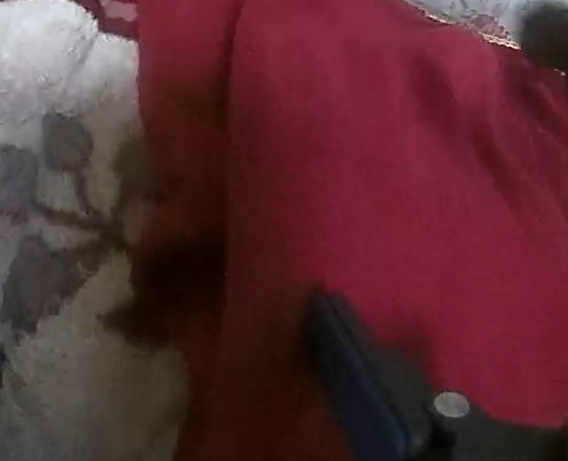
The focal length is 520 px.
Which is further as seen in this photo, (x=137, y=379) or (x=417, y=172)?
(x=417, y=172)

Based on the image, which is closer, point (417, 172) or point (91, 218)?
point (91, 218)

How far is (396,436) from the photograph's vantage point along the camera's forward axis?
7.8 cm

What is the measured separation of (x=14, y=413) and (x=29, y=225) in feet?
0.172

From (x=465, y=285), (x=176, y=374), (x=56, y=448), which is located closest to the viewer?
(x=56, y=448)

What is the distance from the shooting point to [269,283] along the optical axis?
12.4cm

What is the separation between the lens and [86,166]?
14.7 centimetres

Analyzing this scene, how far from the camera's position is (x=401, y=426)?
0.079 meters

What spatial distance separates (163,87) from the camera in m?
0.161

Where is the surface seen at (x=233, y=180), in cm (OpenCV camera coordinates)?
(-1.3, -1.3, 13.9)

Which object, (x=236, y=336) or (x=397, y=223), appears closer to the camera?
(x=236, y=336)

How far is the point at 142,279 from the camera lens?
0.140m

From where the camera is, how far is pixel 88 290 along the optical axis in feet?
0.433

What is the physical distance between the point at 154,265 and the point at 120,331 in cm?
2.2

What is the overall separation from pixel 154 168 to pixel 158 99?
2.3cm

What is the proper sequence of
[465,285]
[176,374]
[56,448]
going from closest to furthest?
1. [56,448]
2. [176,374]
3. [465,285]

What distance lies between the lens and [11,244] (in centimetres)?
12.3

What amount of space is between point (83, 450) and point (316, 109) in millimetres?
111

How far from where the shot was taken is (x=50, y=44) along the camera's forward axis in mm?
152

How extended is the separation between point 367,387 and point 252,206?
0.060 meters

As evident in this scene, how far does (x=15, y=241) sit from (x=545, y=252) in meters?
0.182

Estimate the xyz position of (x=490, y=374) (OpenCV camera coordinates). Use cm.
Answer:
(6.5, 4.5, 14.6)

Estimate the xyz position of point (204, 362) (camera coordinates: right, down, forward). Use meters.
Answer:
(-0.020, 0.036, 0.135)
